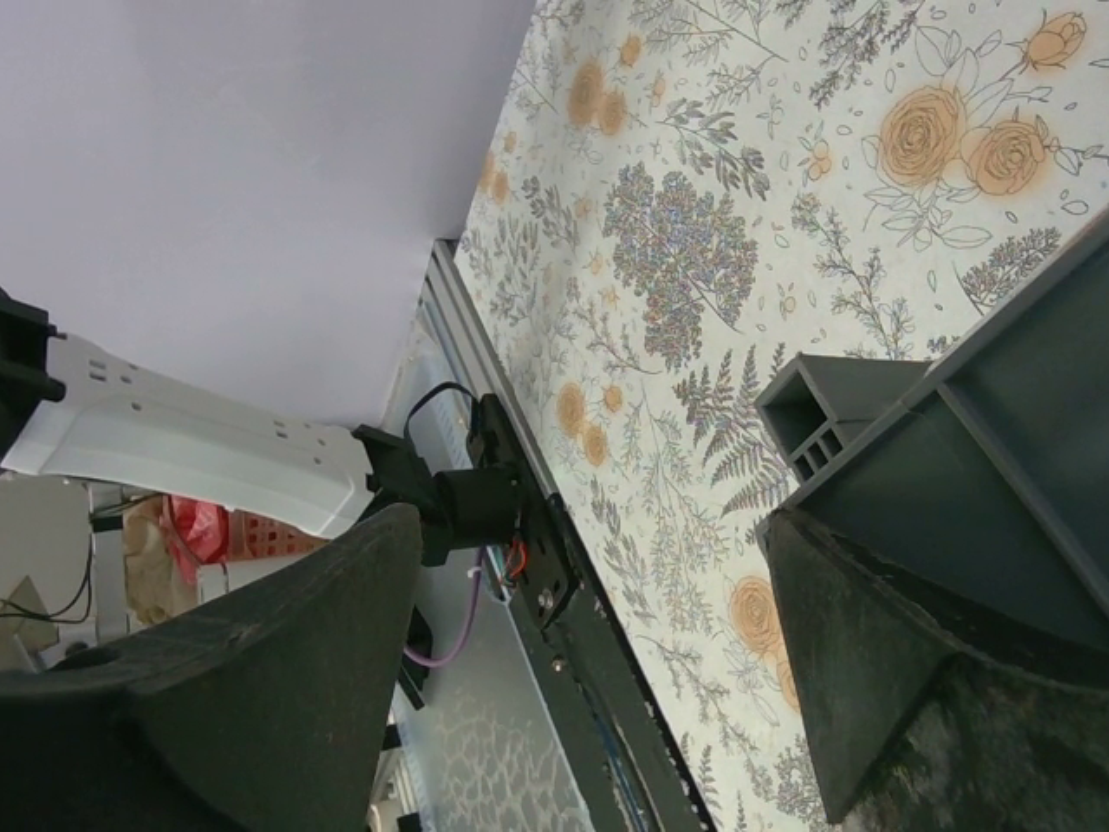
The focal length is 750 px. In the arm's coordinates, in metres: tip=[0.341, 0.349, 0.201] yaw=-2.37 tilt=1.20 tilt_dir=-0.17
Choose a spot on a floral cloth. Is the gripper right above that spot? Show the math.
Floral cloth: pixel (789, 174)
Spot straight below the gripper: (1081, 467)
Error right in the picture ≈ -0.132 m
Error up in the picture ≈ 0.135 m
Picture right, in the arm's axes = (cos(yaw), sin(yaw)) = (cos(-2.37), sin(-2.37)) = (-0.717, -0.697)
Picture up, in the arm's axes = (-sin(yaw), cos(yaw)) = (0.697, -0.717)
Move = error right × picture right + error up × picture up = -0.132 × (-0.717, -0.697) + 0.135 × (0.697, -0.717) = (0.189, -0.005) m
Goal = tip + move = (0.341, 0.349) + (0.189, -0.005) = (0.530, 0.344) m
Length of the move = √(0.189² + (-0.005)²) = 0.189 m
Lined up (within 0.02 m)? 0.189 ≥ 0.02, so no
